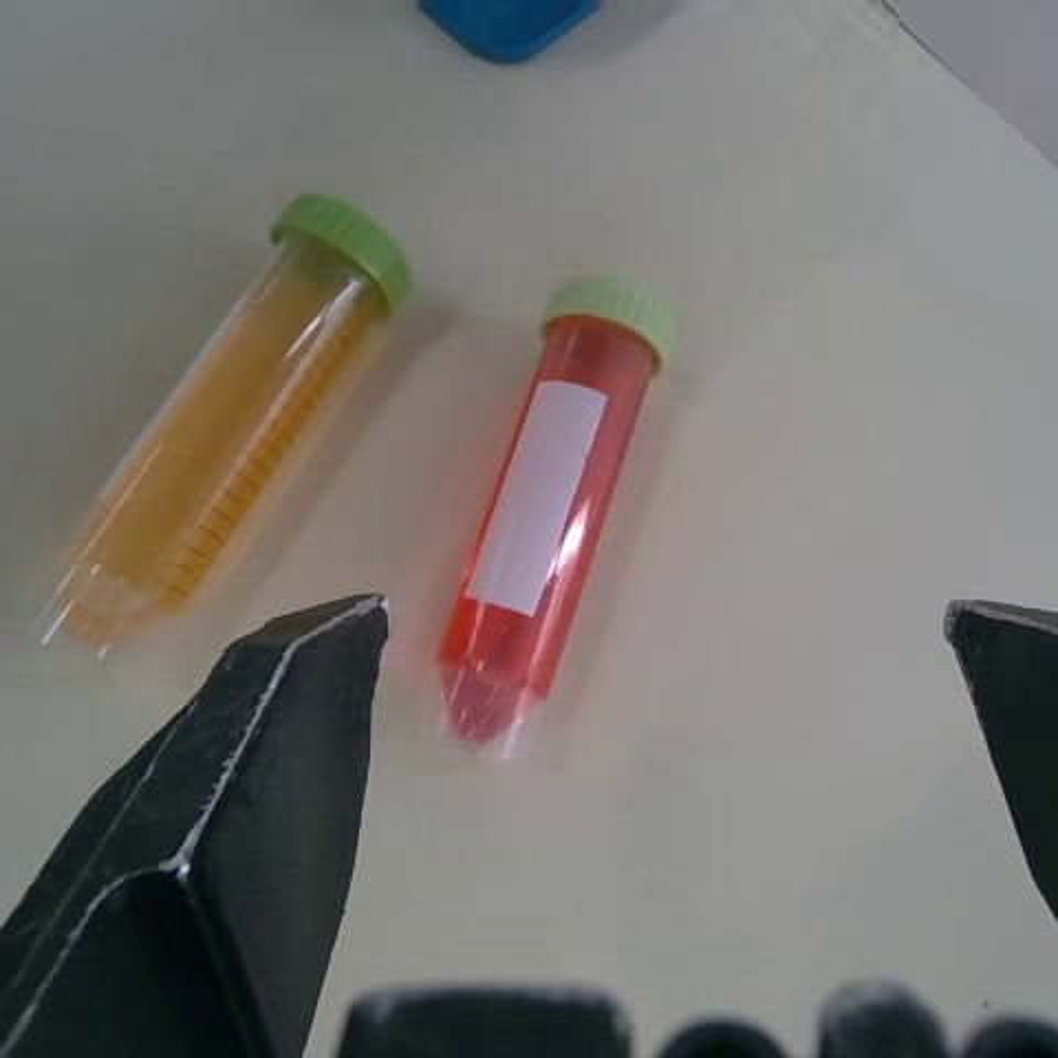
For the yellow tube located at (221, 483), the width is 3.3 centimetres.
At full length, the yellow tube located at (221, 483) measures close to 12.0 centimetres.
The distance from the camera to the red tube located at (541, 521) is 20.7 centimetres.
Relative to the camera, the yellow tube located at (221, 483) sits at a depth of 19.8 centimetres.
